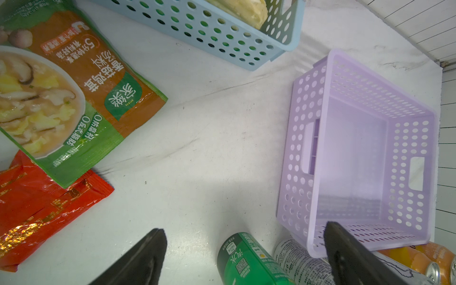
gripper-frame in-plane TCP move to the green can at <246, 264> (centimeters) = right 1.1, then down 10.9
distance from fingertips to the basket at <358, 177> (centimeters) = 38.3
the green can at <246, 264> z-depth (centimeters) = 18.1
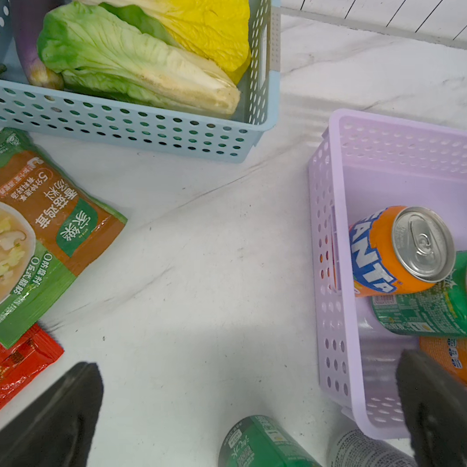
distance from fingertips to the corner orange can at <401, 240> (centimeters) = 17.6
